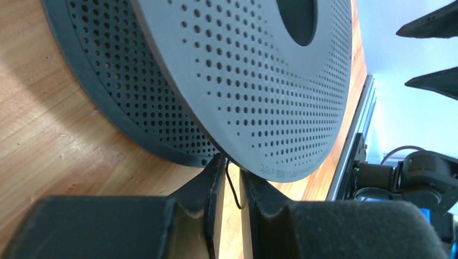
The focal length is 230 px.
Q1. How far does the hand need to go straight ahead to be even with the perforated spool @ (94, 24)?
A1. 2 centimeters

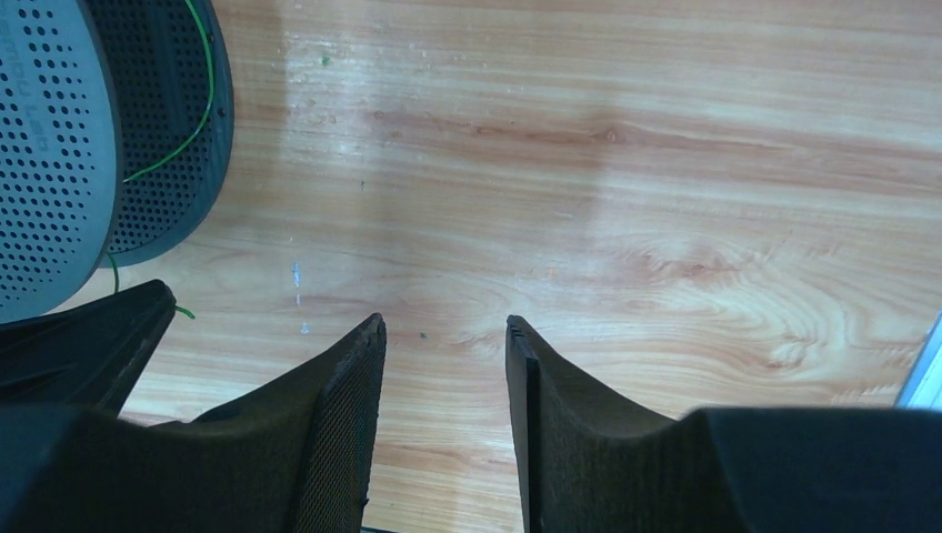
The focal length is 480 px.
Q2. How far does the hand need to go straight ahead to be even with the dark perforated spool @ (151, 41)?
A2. 13 centimeters

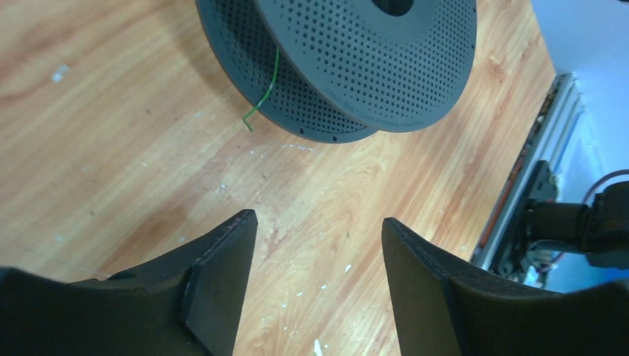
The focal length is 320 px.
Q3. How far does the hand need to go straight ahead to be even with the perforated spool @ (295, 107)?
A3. 11 centimeters

